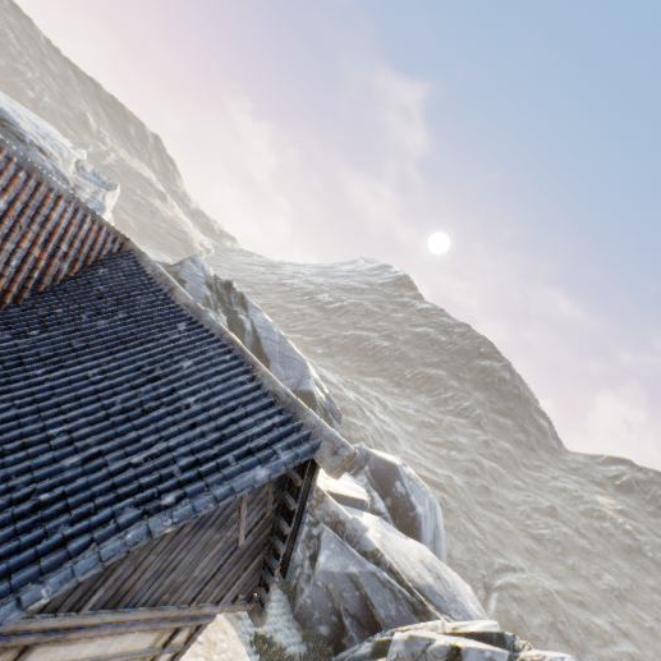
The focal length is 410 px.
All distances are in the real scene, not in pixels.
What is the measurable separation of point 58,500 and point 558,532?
223 feet

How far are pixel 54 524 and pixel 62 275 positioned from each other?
18.6 ft

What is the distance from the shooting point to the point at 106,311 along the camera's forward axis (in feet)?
23.6

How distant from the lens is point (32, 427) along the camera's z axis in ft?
16.1

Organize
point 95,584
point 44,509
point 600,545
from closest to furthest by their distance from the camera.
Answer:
1. point 44,509
2. point 95,584
3. point 600,545

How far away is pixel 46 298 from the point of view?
7.44 metres

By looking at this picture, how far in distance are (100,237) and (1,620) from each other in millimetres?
7540

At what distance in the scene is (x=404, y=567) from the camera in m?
18.6

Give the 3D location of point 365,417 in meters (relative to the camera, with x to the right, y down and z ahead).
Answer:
(4.43, 10.72, 50.09)

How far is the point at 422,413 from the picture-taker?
7565cm

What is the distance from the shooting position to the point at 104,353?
20.2 feet

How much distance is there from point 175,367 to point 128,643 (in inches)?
132

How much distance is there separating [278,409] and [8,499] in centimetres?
276

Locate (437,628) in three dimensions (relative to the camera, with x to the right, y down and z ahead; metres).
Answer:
(3.20, 8.75, 11.94)

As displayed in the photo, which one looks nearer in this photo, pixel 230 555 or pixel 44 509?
pixel 44 509

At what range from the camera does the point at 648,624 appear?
46581 mm

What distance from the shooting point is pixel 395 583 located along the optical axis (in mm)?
14614

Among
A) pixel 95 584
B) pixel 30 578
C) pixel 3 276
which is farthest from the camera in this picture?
pixel 3 276

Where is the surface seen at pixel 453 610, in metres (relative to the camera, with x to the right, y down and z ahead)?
(5.56, 12.55, 18.15)

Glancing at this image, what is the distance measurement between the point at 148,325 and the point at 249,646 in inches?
369

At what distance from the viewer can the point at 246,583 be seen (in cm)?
632

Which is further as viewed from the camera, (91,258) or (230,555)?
(91,258)

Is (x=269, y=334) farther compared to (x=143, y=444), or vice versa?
(x=269, y=334)
